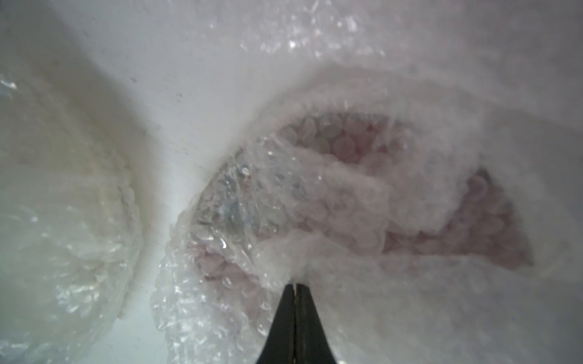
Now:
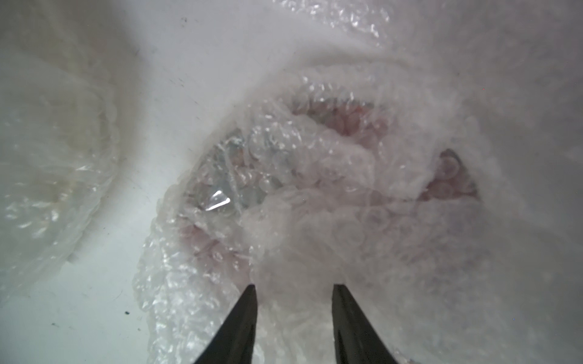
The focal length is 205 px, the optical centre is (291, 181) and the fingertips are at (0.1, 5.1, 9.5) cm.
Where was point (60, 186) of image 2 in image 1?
[97, 269]
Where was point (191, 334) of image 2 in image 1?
out of view
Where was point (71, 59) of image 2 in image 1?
[90, 158]
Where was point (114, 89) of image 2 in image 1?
[129, 174]
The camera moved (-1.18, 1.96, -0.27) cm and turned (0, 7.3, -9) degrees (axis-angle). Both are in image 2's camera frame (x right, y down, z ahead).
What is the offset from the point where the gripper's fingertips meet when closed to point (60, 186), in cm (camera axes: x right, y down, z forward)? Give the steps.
In image 1: (97, 269)
Lens distortion: small, but non-square pixels can throw off triangulation
Depth ≈ 9.6 cm
Right of the camera = (x - centre x) · depth / focal length = (60 - 291) · 9.6 / 205 = -10.8 cm
Down from the camera = (y - centre y) · depth / focal length = (186 - 181) · 9.6 / 205 = 0.2 cm
Offset = (right, down, depth) - fingertips = (-10.8, 0.2, 9.6) - (0.1, 5.1, 9.5) = (-10.9, -4.9, 0.1) cm
Between the fingers? no
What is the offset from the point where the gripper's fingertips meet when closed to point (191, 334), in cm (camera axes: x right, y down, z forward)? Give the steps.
In image 1: out of view, so can't triangulate
Depth ≈ 10.5 cm
Right of the camera ≈ -5.2 cm
Down from the camera ≈ 7.3 cm
Offset = (right, down, depth) - fingertips = (-5.2, 7.3, 10.5) - (0.1, 5.1, 9.5) = (-5.3, 2.2, 1.0) cm
Between the fingers? no
